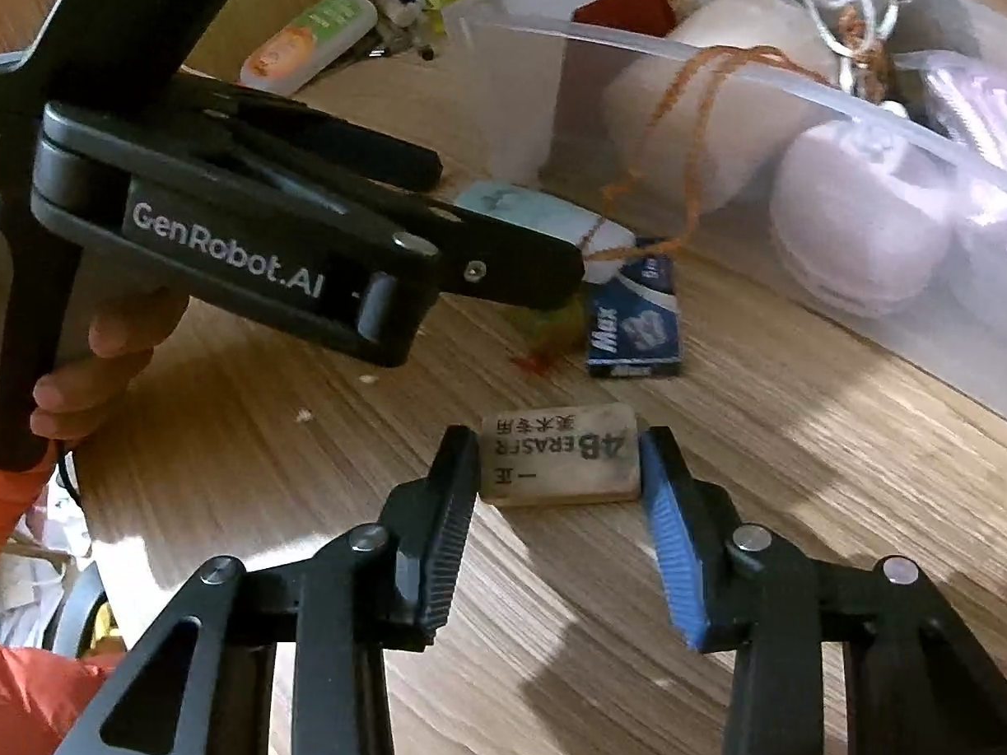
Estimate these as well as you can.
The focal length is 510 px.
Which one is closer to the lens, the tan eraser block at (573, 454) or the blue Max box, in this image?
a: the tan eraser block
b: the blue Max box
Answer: a: the tan eraser block
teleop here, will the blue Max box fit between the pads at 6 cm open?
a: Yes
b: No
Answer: a: Yes
